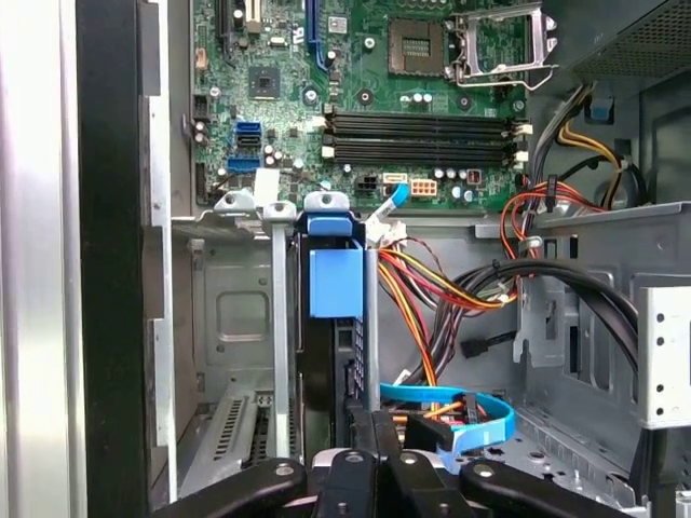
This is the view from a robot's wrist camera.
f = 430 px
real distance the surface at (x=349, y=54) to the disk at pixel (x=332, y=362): 23.3 cm
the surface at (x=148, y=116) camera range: 14.3 cm
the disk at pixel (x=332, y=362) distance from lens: 16.9 cm
